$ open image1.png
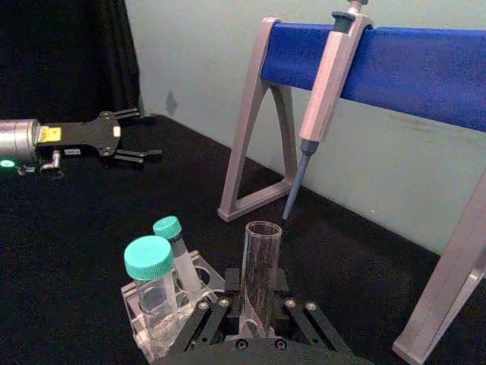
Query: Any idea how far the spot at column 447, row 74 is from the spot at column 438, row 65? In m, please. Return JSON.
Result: {"estimate_m": 0.01}
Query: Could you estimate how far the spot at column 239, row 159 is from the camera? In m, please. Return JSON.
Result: {"estimate_m": 0.42}
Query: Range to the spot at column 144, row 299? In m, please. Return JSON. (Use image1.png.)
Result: {"estimate_m": 0.23}
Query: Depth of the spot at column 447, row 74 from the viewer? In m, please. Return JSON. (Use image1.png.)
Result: {"estimate_m": 0.23}
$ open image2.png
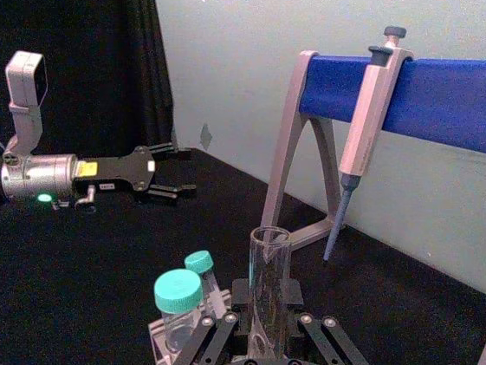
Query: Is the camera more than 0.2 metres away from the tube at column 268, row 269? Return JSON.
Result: {"estimate": false}
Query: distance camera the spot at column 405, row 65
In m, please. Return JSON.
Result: {"estimate_m": 0.30}
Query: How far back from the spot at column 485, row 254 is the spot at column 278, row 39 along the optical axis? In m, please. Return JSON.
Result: {"estimate_m": 0.21}
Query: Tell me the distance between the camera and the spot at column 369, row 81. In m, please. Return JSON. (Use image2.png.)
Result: {"estimate_m": 0.30}
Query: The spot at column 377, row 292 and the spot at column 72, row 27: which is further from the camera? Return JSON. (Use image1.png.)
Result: {"estimate": "spot at column 72, row 27"}
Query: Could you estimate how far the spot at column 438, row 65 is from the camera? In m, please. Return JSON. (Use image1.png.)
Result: {"estimate_m": 0.24}
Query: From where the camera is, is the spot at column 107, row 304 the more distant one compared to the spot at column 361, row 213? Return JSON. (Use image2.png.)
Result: {"estimate": false}
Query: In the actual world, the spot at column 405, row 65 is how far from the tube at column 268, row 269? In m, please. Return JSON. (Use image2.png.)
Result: {"estimate_m": 0.26}
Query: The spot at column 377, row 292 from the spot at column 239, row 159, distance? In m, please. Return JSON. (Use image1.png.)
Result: {"estimate_m": 0.24}
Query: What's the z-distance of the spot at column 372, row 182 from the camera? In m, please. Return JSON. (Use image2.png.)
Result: {"estimate_m": 0.50}
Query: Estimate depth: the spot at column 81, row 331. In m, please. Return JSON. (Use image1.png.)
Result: {"estimate_m": 0.30}
